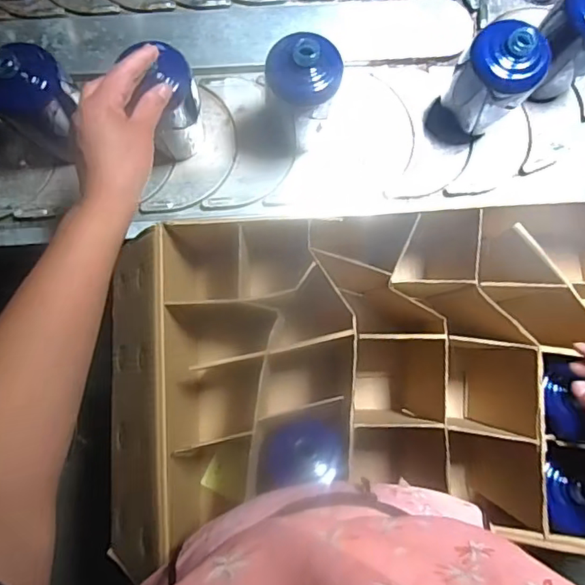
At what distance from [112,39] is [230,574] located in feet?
2.15

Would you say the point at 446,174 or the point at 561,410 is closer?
the point at 561,410

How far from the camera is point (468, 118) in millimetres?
641

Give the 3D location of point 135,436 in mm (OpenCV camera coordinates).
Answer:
(-169, 149, 612)

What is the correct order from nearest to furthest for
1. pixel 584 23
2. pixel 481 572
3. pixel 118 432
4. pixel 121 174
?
pixel 481 572 → pixel 121 174 → pixel 584 23 → pixel 118 432

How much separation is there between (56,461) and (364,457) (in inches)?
17.72

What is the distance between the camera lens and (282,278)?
71.2cm

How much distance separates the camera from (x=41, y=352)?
1.173 ft

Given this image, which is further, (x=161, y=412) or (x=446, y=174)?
(x=446, y=174)

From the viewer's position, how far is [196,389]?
2.380 feet

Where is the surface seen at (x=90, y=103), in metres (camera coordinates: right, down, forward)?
(-0.162, -0.152, 0.412)

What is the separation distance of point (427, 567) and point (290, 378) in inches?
15.75

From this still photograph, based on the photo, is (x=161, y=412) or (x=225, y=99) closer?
(x=161, y=412)

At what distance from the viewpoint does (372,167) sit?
682mm

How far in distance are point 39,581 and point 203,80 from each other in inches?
22.53

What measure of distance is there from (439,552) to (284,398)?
0.39 meters

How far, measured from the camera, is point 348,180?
68.3 cm

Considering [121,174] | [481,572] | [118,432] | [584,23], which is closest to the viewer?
[481,572]

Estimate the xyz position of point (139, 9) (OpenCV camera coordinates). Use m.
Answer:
(-0.212, -0.394, 0.693)

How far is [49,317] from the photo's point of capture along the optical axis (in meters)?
0.36

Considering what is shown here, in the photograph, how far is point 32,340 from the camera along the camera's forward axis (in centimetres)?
35.7

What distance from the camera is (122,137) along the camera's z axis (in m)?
0.41

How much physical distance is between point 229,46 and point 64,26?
0.749 feet
